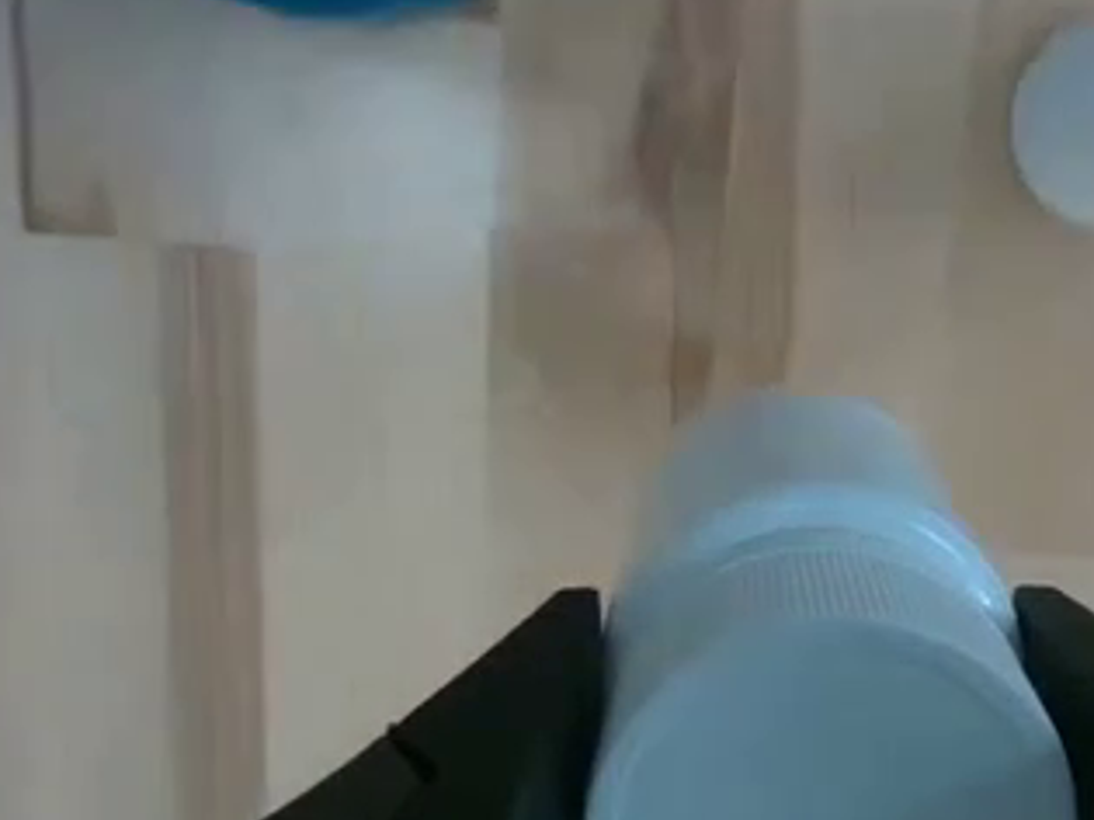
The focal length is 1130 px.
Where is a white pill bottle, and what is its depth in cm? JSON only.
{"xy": [831, 780], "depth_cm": 7.7}
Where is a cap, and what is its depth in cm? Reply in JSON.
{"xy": [644, 714], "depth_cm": 7.6}
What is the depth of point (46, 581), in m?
0.23
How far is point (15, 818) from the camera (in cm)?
23.9
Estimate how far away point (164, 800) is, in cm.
23.9
